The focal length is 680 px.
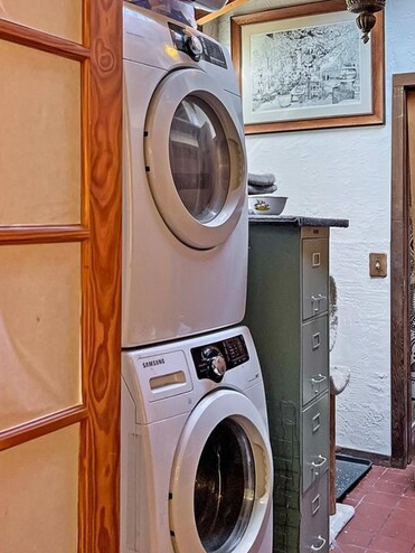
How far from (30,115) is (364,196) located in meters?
2.63

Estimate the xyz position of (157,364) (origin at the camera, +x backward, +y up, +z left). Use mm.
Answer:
(-1720, -216, 126)

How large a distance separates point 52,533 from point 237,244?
1101 millimetres

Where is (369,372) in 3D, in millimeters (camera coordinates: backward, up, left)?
(-3519, -468, -801)

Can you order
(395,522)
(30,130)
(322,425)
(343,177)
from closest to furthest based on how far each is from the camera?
(30,130)
(322,425)
(395,522)
(343,177)

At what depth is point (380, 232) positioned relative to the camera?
3449 millimetres

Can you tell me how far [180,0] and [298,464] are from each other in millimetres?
1500

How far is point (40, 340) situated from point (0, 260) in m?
0.16

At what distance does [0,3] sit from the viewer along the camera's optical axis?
3.26 ft

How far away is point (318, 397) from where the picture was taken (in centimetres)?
245

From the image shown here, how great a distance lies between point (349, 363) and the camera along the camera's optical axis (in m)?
3.56

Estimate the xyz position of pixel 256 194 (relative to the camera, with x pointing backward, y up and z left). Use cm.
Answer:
(-264, 32, -19)

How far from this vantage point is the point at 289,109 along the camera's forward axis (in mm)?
3597

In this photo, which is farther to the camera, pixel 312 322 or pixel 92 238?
pixel 312 322

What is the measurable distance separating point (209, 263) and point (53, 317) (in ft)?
2.74

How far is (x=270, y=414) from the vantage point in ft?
7.68

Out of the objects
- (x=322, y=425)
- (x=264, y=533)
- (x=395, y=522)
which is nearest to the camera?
(x=264, y=533)

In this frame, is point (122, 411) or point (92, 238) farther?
point (122, 411)

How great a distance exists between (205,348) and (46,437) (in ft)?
2.67

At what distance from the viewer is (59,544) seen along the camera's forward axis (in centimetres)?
119

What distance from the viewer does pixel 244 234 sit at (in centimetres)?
212

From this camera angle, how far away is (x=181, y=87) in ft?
5.81

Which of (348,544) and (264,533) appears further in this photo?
(348,544)
